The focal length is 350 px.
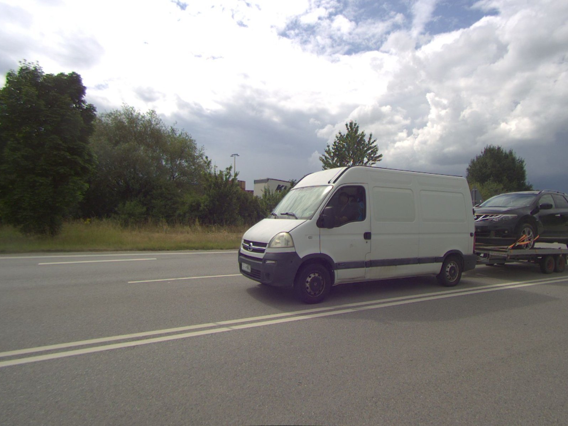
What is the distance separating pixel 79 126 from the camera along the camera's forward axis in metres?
18.5

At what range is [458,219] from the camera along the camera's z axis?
7714 mm

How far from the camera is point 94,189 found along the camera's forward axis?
89.7 feet

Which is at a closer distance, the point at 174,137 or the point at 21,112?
the point at 21,112

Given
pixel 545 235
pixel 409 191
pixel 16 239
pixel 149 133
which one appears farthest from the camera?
pixel 149 133

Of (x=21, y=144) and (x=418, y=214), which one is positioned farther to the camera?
(x=21, y=144)

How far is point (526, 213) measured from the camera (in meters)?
9.25

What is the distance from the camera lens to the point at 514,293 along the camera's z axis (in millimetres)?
6750

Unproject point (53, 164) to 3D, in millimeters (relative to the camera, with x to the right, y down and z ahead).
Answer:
(-10946, -2217, 16693)

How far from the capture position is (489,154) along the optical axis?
5497 centimetres

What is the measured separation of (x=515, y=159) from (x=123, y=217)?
5635 centimetres

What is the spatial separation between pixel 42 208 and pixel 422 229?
1703 centimetres

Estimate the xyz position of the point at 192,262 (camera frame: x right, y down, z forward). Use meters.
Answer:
(-2.49, 1.31, 9.55)

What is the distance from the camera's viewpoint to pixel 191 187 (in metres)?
31.7

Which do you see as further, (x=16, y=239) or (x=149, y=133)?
(x=149, y=133)

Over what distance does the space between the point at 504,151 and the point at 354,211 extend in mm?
60334

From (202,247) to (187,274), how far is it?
231 inches

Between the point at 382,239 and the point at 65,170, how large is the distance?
16993 mm

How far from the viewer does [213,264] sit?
9.66m

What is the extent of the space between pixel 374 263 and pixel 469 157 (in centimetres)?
5833

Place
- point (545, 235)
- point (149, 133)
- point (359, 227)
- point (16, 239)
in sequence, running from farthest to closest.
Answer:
point (149, 133) → point (16, 239) → point (545, 235) → point (359, 227)

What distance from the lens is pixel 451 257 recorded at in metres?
7.59

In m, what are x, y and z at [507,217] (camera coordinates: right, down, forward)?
(6.04, 0.12, 9.39)
